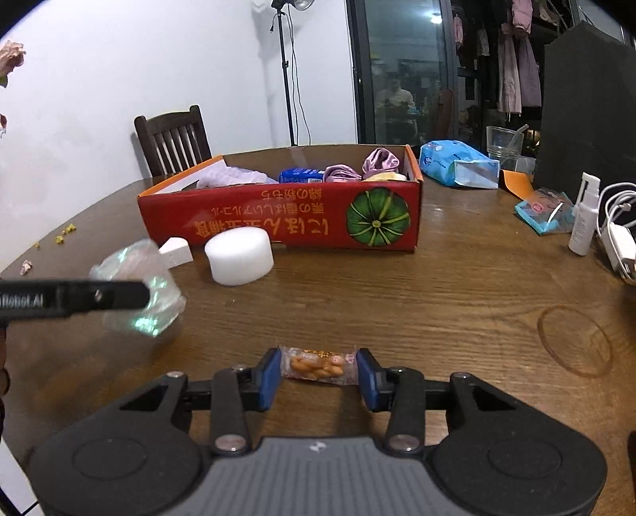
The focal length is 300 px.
Between point (464, 69) and point (226, 474), the lens is nearest to point (226, 474).
Between the small snack packet at (316, 363) and point (505, 186), the lens is nearest to the small snack packet at (316, 363).
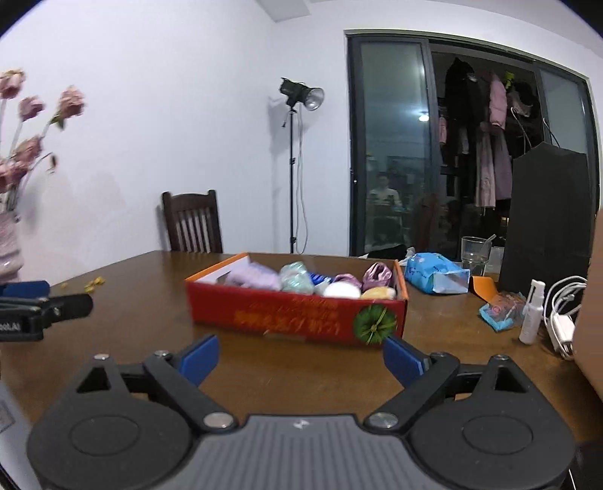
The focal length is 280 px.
Between point (248, 173) and the blue packet at (433, 273), the lens is nearest to the blue packet at (433, 273).
Between the spray bottle at (533, 311) and point (316, 223), the lens is nearest to the spray bottle at (533, 311).
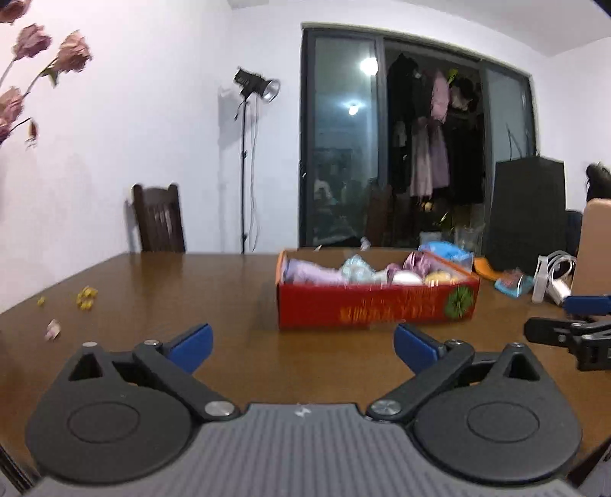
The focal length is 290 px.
Between the brown table at (229, 291) and point (281, 223), the lens is nearest to the brown table at (229, 291).
Between point (432, 329) and point (487, 184), the lens is nearest to point (432, 329).
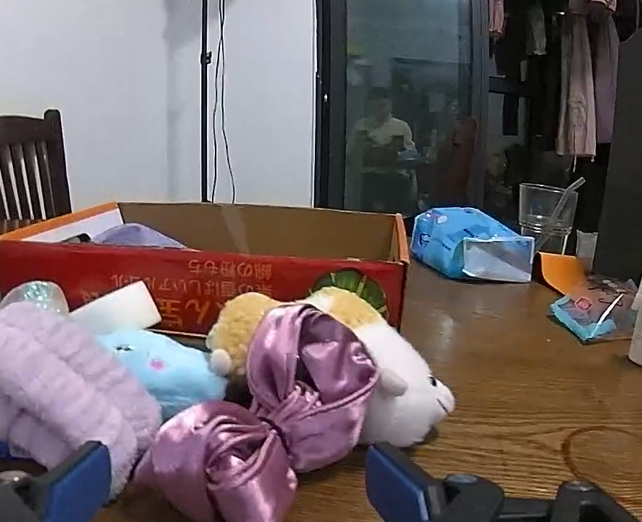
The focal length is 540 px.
Between the shiny pink satin bow at (269, 439) and the brown wooden tabletop at (528, 396), the lens is nearest to the shiny pink satin bow.
Between the red cardboard box at (200, 270) and the fluffy lilac headband at (49, 382), the lens is nearest to the fluffy lilac headband.
